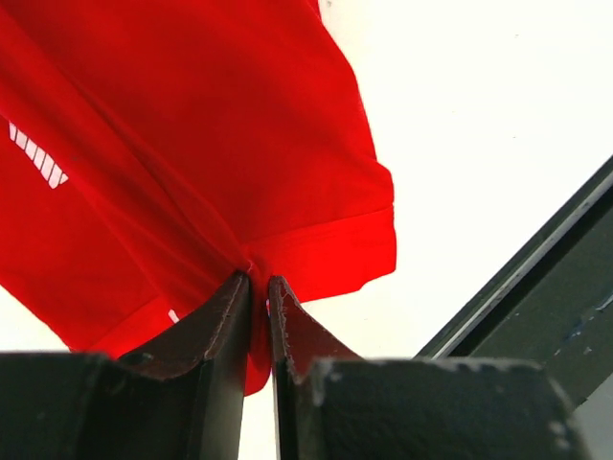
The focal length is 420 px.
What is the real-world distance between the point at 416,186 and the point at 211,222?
12.0 cm

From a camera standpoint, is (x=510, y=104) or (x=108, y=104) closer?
(x=108, y=104)

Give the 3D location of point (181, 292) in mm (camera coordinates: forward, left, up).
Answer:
(183, 57, -28)

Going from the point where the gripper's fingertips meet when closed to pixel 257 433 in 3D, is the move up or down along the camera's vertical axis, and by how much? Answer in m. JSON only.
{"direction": "down", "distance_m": 0.109}

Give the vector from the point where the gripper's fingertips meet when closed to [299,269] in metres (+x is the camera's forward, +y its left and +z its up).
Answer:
(0.049, -0.013, 0.000)

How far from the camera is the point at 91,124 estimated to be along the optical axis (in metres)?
0.16

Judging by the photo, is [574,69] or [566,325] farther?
[566,325]

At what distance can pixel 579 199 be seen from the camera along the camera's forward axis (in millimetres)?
286

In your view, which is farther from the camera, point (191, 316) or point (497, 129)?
point (497, 129)

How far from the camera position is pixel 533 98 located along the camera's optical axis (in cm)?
24.6

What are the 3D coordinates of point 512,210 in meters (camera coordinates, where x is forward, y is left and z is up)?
(0.267, -0.128, 0.012)

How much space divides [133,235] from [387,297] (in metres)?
0.15

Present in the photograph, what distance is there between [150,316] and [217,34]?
0.422ft

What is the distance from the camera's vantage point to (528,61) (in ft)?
0.78

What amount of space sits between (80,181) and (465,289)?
9.16 inches

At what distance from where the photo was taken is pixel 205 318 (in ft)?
0.31

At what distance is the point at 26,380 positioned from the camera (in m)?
0.03

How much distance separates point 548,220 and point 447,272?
78mm

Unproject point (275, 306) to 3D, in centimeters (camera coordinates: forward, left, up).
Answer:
(10.7, 0.8, -2.0)

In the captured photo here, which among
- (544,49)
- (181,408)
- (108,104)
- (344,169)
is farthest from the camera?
(544,49)

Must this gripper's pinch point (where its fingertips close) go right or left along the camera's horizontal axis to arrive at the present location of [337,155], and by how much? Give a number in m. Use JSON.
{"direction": "right", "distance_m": 0.031}

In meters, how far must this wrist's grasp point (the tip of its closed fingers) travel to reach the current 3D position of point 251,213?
0.04

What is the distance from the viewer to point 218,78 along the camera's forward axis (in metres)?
0.17

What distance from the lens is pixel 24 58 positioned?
147 millimetres

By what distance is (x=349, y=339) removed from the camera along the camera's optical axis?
25.7 centimetres

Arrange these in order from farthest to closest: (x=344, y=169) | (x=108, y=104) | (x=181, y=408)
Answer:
1. (x=344, y=169)
2. (x=108, y=104)
3. (x=181, y=408)

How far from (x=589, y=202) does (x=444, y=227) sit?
0.11m
